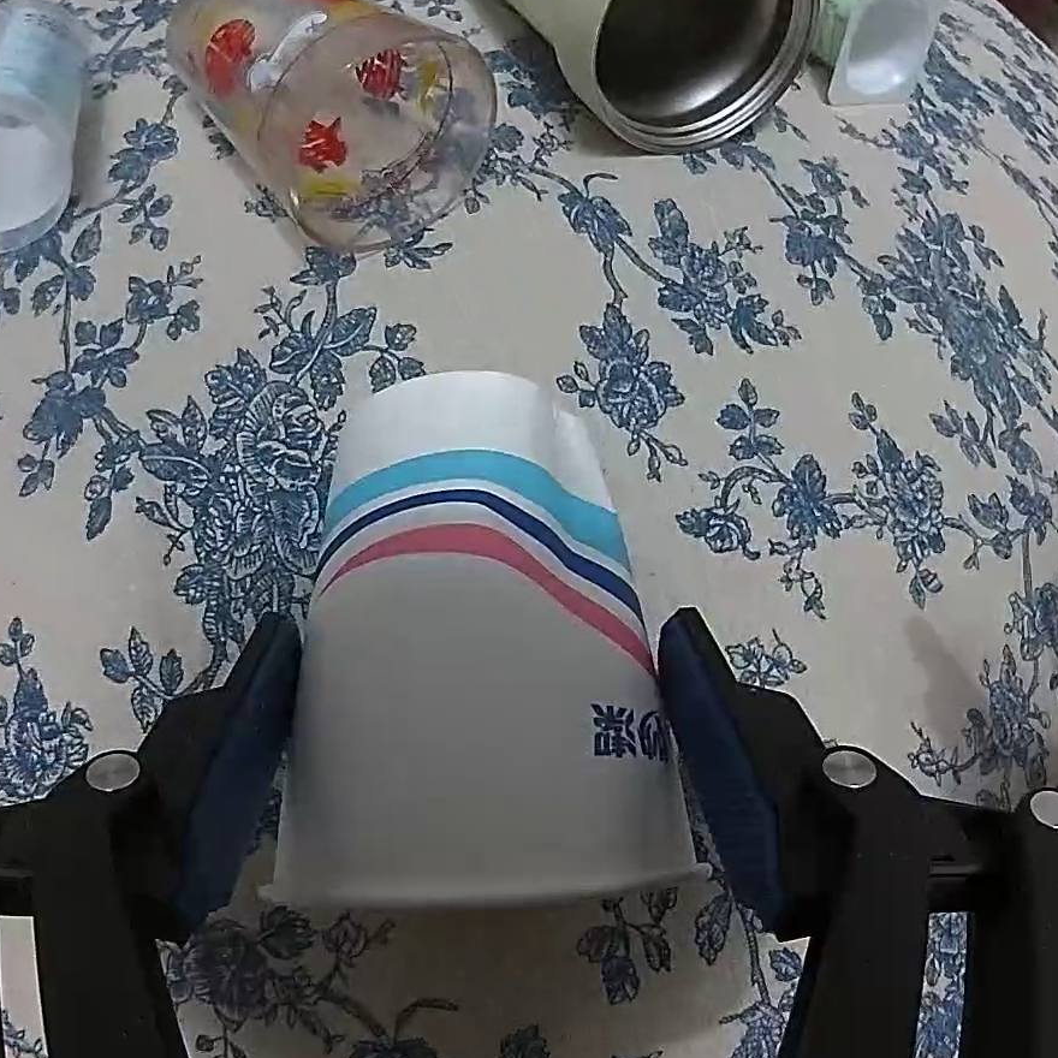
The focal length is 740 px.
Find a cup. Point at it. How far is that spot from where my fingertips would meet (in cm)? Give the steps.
Where the fingertips would meet: pixel (482, 631), depth ≈ 13.1 cm
Cup: pixel (481, 742), depth ≈ 9.0 cm
Forward = object depth − fingertip depth = 9.0 − 13.1 = -4.1 cm
Right of the fingertips ≈ 0.0 cm
Down from the fingertips ≈ 0.4 cm
Total distance = √(forward² + right² + down²) = √((-4.1)² + 0.0² + 0.4²) = 4.1 cm
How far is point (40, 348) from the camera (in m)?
0.185
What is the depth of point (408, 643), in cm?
9.9
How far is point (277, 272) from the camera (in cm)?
20.2
